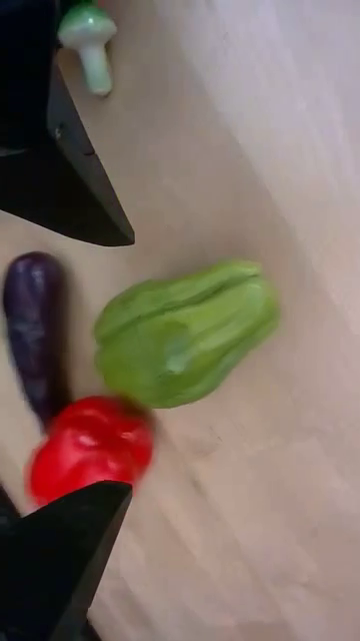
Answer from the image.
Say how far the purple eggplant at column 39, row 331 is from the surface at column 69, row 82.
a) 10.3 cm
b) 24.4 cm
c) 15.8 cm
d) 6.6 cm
c)
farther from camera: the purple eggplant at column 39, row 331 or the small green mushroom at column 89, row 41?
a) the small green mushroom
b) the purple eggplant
b)
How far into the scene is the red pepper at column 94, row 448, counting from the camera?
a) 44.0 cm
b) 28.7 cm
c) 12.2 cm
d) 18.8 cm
d)
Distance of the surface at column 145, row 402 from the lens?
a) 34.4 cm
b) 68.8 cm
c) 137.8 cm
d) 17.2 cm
d)
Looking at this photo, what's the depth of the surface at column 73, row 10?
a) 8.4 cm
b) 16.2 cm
b)
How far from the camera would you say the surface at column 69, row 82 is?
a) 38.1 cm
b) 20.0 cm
b)
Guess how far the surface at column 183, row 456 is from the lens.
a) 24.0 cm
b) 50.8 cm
a)
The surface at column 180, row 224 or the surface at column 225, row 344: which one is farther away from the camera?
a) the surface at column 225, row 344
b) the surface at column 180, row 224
b)
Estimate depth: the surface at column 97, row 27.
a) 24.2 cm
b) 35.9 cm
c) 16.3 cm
c)
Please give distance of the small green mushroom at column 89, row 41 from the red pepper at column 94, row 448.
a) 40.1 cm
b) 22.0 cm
b)
